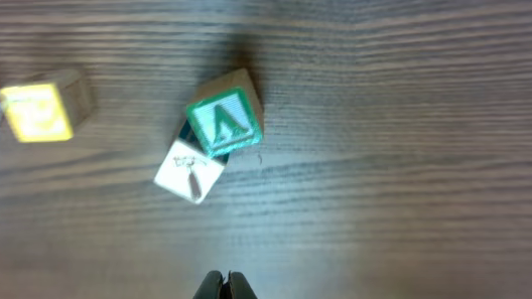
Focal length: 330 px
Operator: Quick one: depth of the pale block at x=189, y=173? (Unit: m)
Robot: Close to 0.173 m.
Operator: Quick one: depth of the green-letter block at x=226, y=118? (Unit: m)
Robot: Close to 0.146 m.
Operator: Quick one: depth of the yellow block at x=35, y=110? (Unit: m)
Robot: Close to 0.162 m.
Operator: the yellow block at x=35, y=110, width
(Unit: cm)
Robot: I'd say 3.1 cm.
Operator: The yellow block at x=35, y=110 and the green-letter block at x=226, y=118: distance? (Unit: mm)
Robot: About 97 mm.
